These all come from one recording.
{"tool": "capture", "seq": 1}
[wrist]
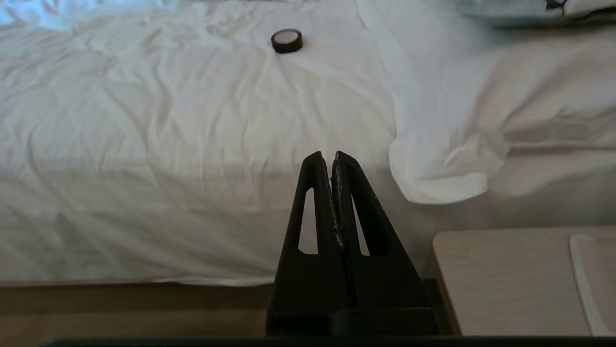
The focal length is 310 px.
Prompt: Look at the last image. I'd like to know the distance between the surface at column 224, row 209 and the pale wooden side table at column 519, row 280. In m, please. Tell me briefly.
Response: Approximately 0.329 metres.

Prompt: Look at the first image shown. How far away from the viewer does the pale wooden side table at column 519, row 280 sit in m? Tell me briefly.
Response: 0.297 metres or so.

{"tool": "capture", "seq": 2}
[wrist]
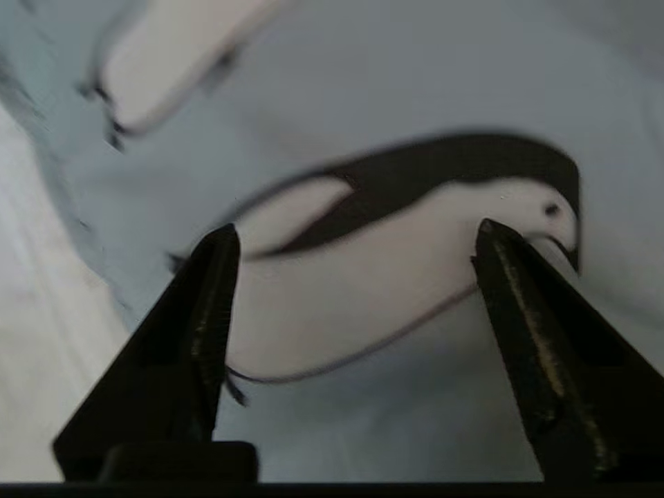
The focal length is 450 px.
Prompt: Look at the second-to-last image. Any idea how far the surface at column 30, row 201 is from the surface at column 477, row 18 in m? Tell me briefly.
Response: It comes to 0.541 metres.

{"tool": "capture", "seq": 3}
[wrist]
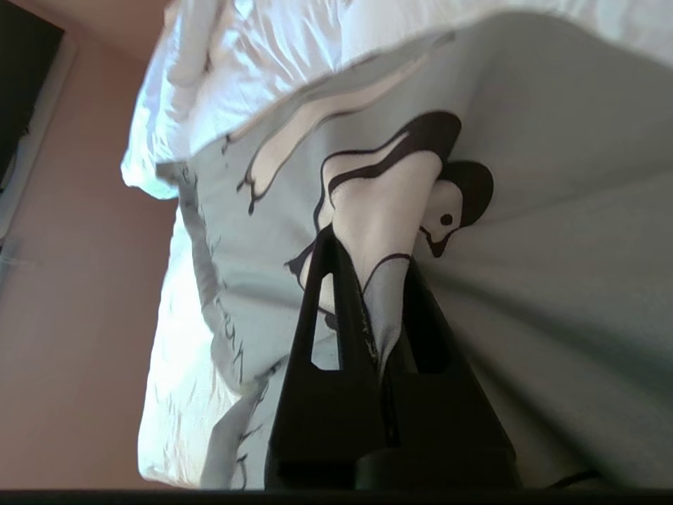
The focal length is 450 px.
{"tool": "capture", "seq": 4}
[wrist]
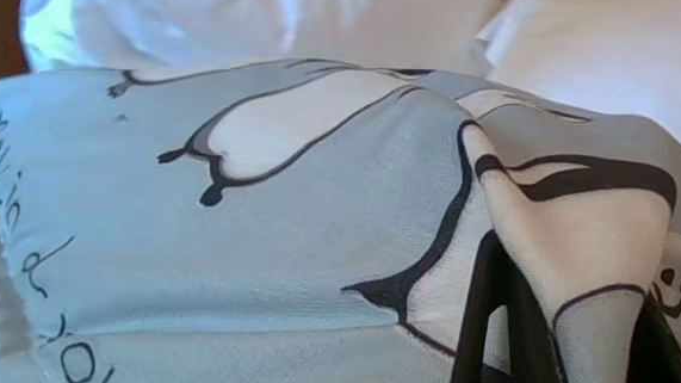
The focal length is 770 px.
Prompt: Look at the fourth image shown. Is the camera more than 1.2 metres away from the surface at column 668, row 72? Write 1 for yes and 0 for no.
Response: 0

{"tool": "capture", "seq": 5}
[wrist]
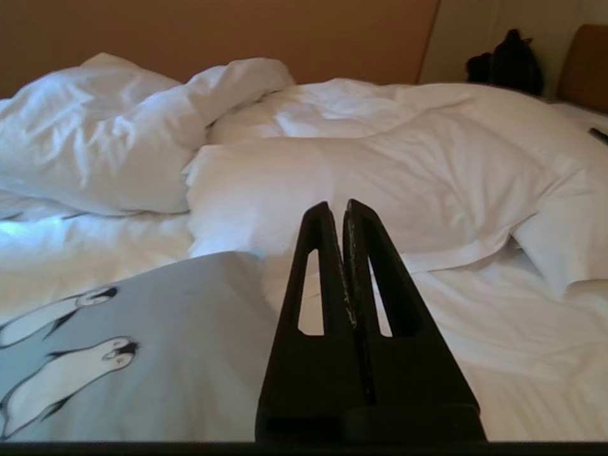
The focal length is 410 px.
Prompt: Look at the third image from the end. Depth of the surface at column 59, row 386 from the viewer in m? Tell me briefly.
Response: The surface at column 59, row 386 sits about 1.951 metres away.

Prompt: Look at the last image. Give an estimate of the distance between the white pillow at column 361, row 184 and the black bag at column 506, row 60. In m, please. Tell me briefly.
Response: My estimate is 1.475 metres.

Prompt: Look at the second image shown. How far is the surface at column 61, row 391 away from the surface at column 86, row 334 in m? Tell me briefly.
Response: Straight line: 0.060 metres.

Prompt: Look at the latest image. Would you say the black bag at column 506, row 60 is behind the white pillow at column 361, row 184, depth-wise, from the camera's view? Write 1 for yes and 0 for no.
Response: 1

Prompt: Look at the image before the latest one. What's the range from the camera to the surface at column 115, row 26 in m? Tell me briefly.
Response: It's about 0.826 metres away.

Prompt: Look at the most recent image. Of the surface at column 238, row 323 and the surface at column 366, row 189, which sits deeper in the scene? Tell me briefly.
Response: Probably the surface at column 366, row 189.

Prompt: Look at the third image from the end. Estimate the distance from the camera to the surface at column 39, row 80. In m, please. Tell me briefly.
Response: 2.202 metres, roughly.

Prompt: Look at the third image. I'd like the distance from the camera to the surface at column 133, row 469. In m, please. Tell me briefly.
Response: 2.008 metres from the camera.

